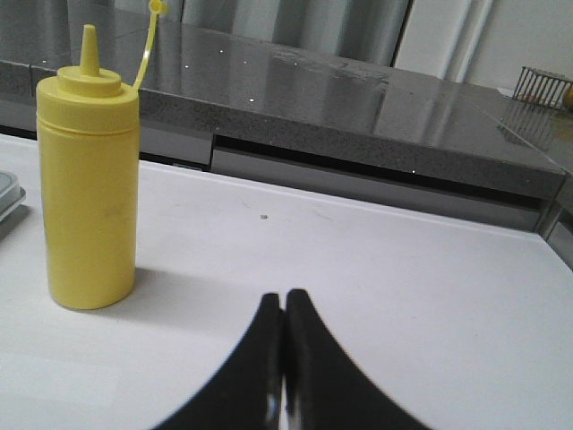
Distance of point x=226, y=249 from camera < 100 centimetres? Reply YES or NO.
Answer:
YES
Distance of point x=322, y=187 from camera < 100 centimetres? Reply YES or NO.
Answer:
YES
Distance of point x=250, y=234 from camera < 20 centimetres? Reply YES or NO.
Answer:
NO
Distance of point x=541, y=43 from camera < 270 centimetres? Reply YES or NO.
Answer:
YES
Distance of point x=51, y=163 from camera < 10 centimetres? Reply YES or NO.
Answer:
NO
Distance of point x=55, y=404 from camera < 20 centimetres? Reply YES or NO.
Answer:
NO
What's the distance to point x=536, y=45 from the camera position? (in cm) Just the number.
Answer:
109.5
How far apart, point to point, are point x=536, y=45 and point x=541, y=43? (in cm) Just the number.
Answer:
1.1
